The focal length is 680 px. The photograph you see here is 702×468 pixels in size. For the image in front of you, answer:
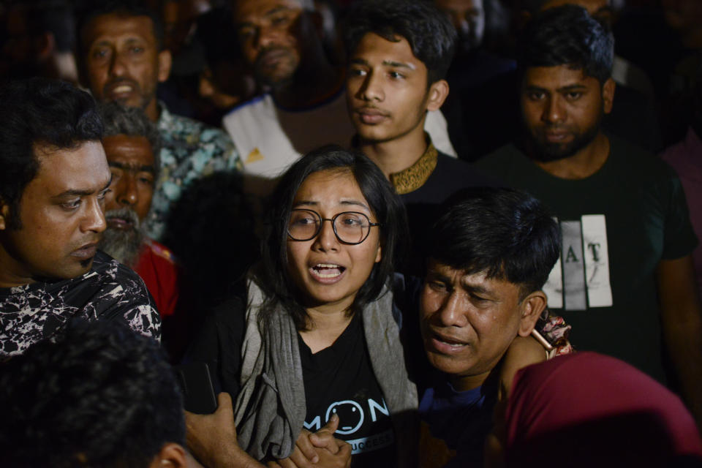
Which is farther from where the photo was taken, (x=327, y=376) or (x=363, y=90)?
(x=363, y=90)

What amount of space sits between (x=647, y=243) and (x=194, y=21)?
3.50 metres

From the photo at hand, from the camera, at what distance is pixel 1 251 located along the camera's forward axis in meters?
2.02

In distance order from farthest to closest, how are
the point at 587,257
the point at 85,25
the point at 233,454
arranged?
the point at 85,25 → the point at 587,257 → the point at 233,454

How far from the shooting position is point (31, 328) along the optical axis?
1960 mm

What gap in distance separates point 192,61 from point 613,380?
13.2 feet

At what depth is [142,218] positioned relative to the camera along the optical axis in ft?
10.0

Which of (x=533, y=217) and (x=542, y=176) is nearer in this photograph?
(x=533, y=217)

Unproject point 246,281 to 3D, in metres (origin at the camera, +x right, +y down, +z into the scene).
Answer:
(-0.38, 0.17, 2.48)

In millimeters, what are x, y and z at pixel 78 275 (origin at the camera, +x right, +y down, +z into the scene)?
(-815, 124, 2037)

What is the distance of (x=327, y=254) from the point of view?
7.54 feet

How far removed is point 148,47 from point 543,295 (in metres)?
2.58

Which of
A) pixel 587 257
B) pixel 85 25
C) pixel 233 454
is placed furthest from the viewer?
pixel 85 25

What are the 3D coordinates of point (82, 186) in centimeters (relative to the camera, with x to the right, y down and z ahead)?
(-77, -14, 195)

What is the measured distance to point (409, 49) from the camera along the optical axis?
2.96 m

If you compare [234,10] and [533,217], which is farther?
[234,10]

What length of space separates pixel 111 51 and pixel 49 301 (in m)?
2.07

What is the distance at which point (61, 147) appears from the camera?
1.92 meters

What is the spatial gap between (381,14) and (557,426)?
84.3 inches

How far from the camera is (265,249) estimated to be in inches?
98.2

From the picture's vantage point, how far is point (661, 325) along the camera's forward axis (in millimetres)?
3064

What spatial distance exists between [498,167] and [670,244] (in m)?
0.81

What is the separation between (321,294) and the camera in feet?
7.57
